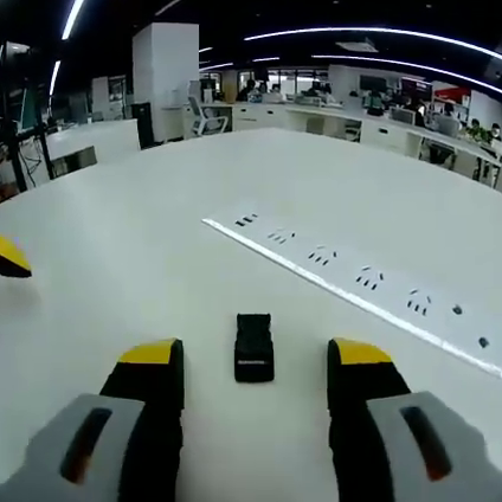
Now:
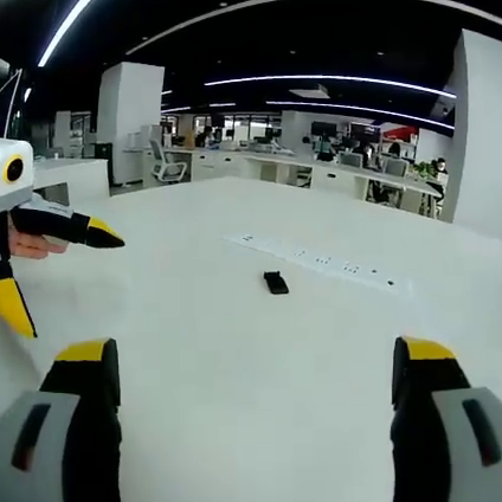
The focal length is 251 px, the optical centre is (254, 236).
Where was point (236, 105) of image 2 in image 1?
[280, 60]
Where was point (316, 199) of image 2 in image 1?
[366, 157]
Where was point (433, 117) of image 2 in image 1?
[486, 80]
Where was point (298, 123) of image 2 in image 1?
[346, 78]
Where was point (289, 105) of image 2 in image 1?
[336, 59]
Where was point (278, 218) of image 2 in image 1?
[306, 185]
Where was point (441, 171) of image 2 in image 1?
[495, 137]
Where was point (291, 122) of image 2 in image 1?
[339, 76]
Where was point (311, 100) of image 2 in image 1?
[359, 53]
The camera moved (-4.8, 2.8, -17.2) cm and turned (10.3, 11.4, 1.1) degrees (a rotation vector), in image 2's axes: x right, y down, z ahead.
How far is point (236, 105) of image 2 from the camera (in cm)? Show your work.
Match in image 1: (280, 60)
Lens distortion: too large to triangulate
Estimated depth ≈ 481.0 cm
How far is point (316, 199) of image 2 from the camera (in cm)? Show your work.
Match in image 1: (366, 157)
Lens distortion: too large to triangulate
Estimated depth ≈ 73.4 cm
